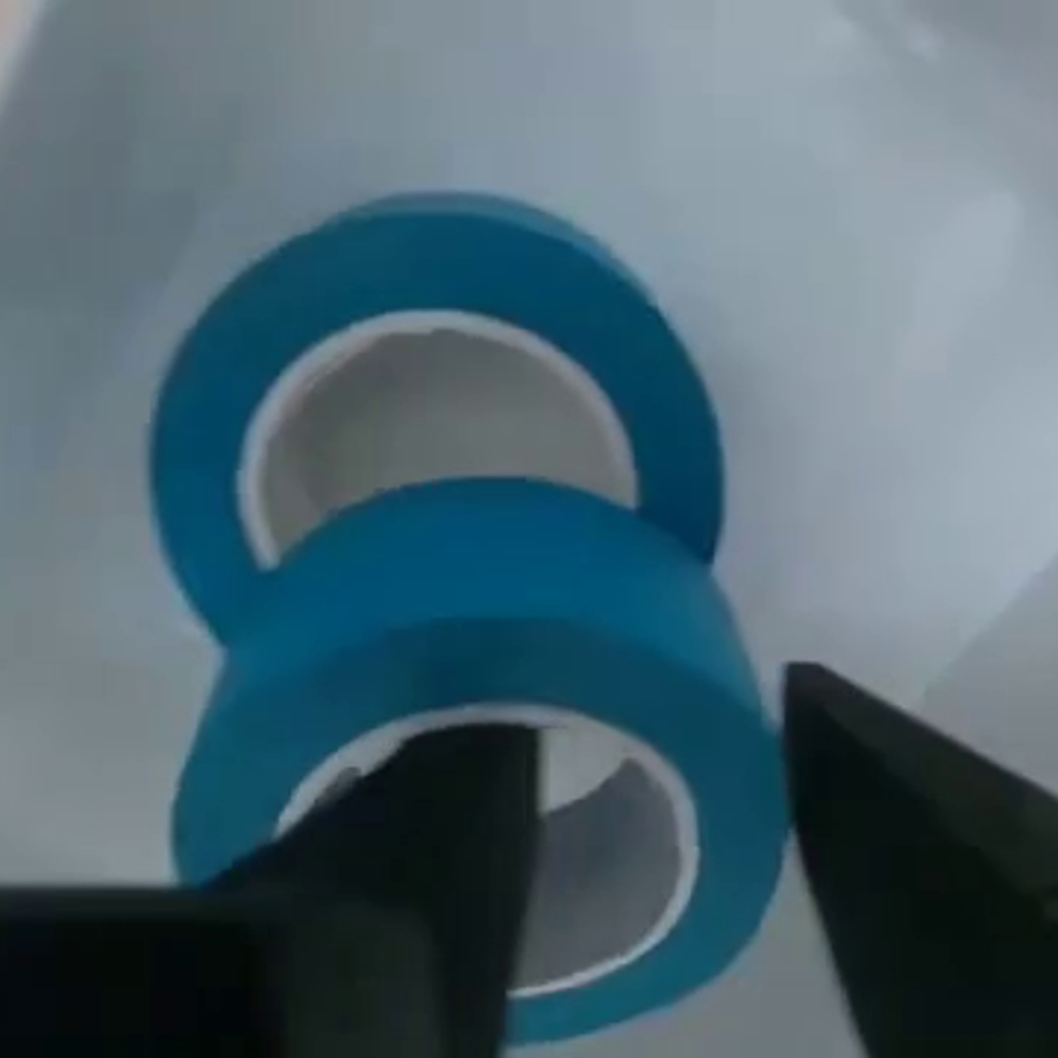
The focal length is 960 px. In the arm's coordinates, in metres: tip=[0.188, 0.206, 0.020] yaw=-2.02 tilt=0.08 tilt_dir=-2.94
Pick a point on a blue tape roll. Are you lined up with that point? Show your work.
Blue tape roll: at (486, 589)
Where the gripper would land: (667, 696)
Offset right in the picture ≈ -0.018 m
Offset up in the picture ≈ 0.024 m
Picture right, in the arm's axes = (cos(yaw), sin(yaw)) = (cos(-2.02), sin(-2.02)) = (-0.434, -0.901)
Picture up, in the arm's axes = (-sin(yaw), cos(yaw)) = (0.901, -0.434)
Move = offset right × picture right + offset up × picture up = -0.018 × (-0.434, -0.901) + 0.024 × (0.901, -0.434) = (0.029, 0.006) m
Target = tip + move = (0.188, 0.206) + (0.029, 0.006) = (0.217, 0.212) m
Length of the move = √(0.029² + 0.006²) = 0.030 m
Lined up (within 0.02 m)? 0.030 ≥ 0.02, so no
